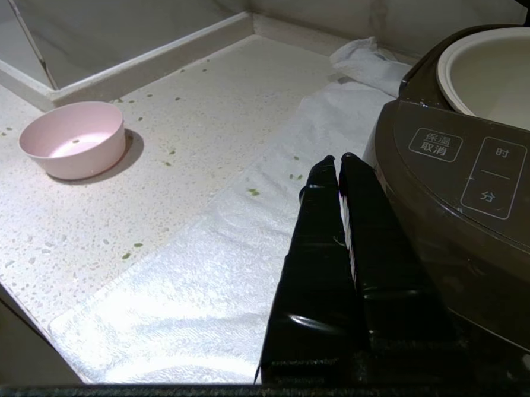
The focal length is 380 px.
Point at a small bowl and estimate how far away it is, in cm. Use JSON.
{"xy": [74, 137], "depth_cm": 53.7}
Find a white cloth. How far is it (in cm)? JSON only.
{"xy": [169, 327], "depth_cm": 33.4}
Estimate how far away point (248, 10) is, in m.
0.782
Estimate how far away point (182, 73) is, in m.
0.673
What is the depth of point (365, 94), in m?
0.579
